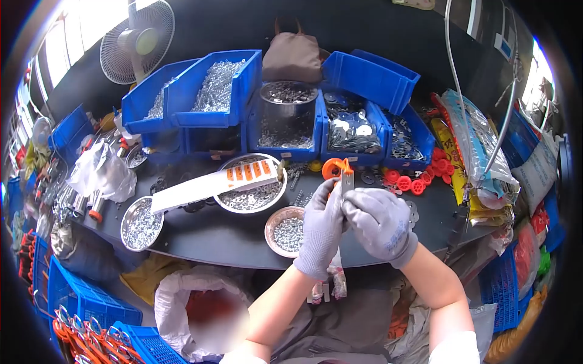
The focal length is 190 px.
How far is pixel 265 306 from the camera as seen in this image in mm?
246

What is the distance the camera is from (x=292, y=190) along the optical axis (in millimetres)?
518

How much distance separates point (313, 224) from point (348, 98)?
61.0 cm

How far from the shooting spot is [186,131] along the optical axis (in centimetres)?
48.6

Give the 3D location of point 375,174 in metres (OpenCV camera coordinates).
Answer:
(0.288, -0.026, 0.563)

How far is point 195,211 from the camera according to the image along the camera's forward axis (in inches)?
19.02

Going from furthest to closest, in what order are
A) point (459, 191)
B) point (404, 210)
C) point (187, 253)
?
point (459, 191) → point (187, 253) → point (404, 210)

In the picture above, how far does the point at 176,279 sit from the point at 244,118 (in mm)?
529

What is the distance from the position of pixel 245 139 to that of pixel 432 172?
2.155 ft

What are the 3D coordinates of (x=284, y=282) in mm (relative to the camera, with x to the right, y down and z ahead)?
(-5, 148, 247)

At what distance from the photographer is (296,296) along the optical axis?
24.4cm

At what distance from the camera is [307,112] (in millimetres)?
696

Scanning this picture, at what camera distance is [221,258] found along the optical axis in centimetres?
40.0

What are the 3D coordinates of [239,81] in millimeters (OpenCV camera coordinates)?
(-112, -233, 377)

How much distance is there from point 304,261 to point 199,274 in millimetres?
444

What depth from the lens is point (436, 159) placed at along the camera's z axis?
0.57 metres

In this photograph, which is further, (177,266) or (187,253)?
(177,266)

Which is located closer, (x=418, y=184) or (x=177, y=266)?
(x=418, y=184)

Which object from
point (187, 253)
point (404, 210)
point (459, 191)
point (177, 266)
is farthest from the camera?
point (177, 266)

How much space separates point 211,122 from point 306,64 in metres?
0.41

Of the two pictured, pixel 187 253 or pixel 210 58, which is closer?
pixel 187 253

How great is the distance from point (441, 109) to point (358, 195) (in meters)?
0.85

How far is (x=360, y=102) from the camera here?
65.4 centimetres
